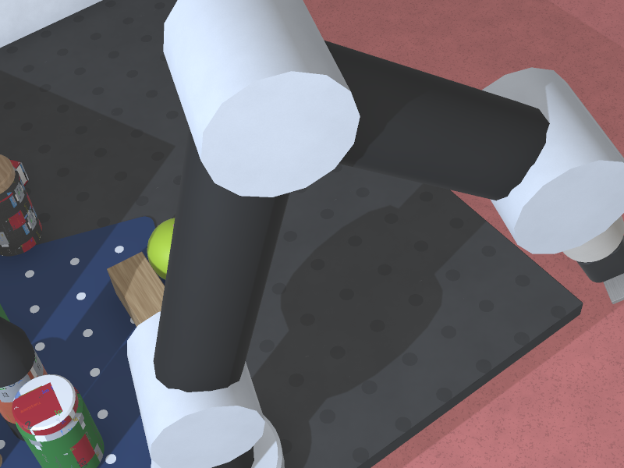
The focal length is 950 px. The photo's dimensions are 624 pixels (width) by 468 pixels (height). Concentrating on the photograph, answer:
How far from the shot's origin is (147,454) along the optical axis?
39.72 inches

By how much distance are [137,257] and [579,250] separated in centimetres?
52.2

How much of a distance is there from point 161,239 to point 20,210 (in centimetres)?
18.5

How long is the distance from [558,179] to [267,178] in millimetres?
225

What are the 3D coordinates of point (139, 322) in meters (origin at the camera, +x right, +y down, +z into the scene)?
(-0.193, 0.099, 1.066)

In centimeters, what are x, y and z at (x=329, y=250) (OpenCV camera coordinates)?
(2.2, 2.1, 117.2)

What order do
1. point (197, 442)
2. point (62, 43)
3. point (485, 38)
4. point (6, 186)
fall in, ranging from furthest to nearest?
point (485, 38), point (62, 43), point (6, 186), point (197, 442)

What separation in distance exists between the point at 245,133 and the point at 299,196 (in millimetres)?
659

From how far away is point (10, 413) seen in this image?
978 mm

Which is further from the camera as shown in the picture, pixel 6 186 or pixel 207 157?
pixel 6 186

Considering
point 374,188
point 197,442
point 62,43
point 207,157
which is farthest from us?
point 62,43

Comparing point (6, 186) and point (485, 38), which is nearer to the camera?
point (6, 186)

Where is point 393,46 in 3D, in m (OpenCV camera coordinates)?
(0.211, -0.486, 2.474)

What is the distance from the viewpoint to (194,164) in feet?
2.104

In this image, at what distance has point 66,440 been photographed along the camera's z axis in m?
0.930

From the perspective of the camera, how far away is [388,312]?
43.61 inches

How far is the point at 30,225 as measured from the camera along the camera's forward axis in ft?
3.859

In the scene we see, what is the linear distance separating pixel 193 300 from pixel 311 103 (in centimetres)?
21.6

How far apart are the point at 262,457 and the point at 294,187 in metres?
0.425

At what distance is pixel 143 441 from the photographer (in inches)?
40.12

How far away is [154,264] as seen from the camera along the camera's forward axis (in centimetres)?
111.3

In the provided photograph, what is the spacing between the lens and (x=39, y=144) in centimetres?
132.7
